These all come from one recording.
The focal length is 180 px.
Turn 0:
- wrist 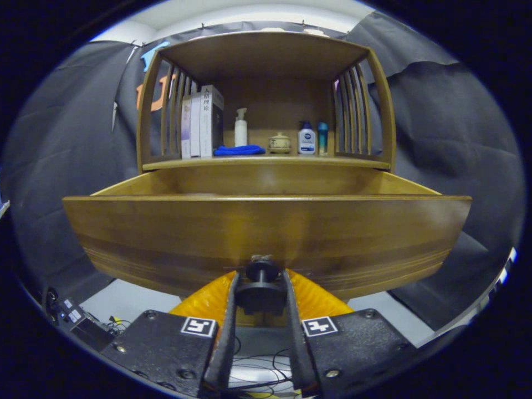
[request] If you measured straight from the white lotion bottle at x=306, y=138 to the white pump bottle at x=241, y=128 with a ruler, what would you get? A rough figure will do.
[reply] 9 in
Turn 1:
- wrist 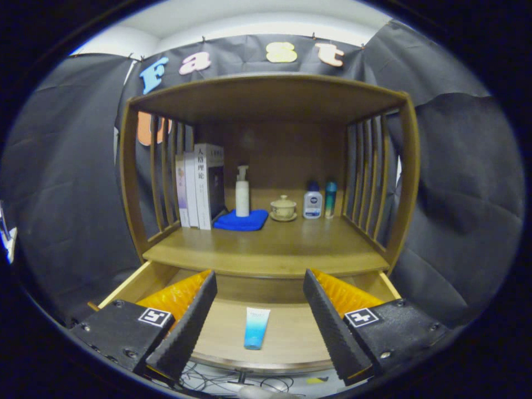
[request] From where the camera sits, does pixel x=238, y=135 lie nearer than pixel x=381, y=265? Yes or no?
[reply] no
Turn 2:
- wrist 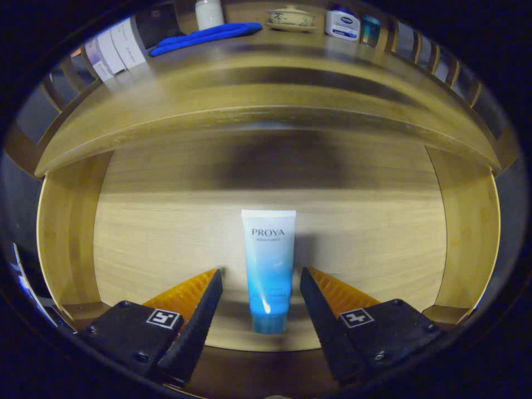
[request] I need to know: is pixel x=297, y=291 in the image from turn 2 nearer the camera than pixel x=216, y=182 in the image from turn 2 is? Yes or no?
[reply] yes
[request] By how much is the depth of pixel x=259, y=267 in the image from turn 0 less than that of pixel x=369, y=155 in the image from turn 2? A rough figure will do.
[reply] 2 in
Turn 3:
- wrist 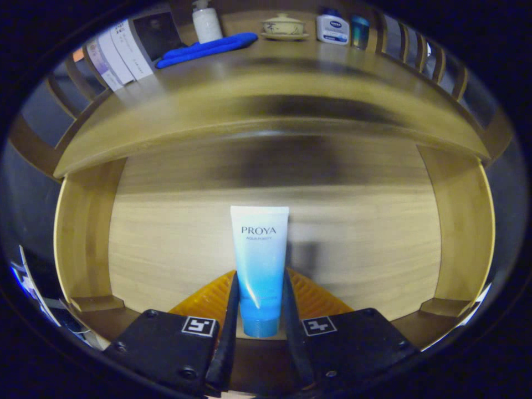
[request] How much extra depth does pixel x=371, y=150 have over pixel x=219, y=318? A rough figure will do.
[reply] 5 in
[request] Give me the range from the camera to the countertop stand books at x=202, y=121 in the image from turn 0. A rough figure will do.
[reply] 18 in
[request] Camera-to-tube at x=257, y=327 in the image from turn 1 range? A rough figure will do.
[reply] 10 in
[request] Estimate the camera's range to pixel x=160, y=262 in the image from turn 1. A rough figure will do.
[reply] 12 in
